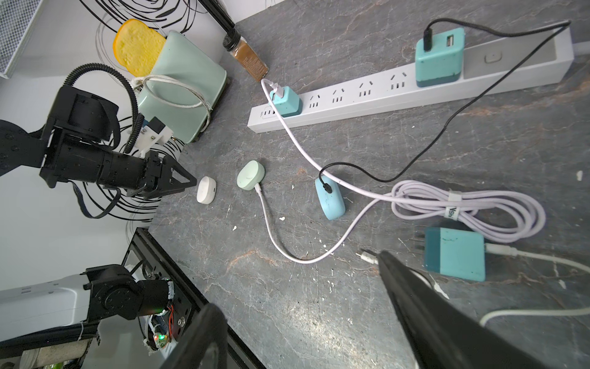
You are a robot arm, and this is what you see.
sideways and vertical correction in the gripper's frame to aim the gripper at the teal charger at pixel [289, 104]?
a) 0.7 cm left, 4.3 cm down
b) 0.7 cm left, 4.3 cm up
b
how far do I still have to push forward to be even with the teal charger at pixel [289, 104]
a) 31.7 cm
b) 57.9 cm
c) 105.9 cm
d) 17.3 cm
a
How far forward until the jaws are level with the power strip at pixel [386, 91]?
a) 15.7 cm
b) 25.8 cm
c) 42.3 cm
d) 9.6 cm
b
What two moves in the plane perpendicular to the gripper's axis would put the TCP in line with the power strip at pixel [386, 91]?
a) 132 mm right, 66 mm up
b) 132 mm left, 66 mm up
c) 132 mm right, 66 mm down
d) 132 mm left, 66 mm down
a
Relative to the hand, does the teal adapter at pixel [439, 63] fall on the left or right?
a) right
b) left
a
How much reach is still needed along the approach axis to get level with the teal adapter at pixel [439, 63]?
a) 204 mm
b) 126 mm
a
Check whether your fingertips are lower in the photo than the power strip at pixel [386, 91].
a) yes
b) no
a
